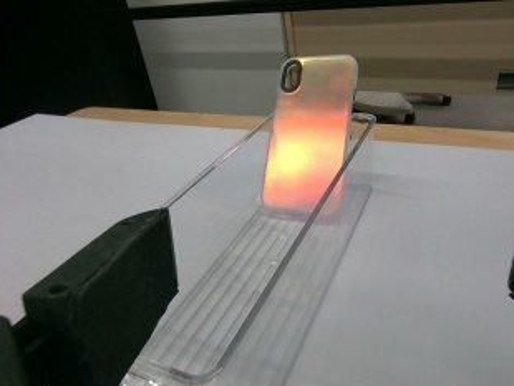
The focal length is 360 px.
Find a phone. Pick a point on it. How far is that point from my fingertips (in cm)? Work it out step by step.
Where the fingertips would meet: pixel (337, 219), depth ≈ 11.2 cm
Phone: pixel (309, 143), depth ≈ 32.0 cm
Forward = object depth - fingertip depth = 32.0 - 11.2 = 20.8 cm
Right of the fingertips ≈ -0.9 cm
Down from the fingertips ≈ -5.5 cm
Total distance = √(forward² + right² + down²) = √(20.8² + (-0.9)² + (-5.5)²) = 21.5 cm
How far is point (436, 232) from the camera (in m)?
0.290
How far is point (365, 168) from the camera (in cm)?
30.3
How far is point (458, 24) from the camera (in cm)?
121.5
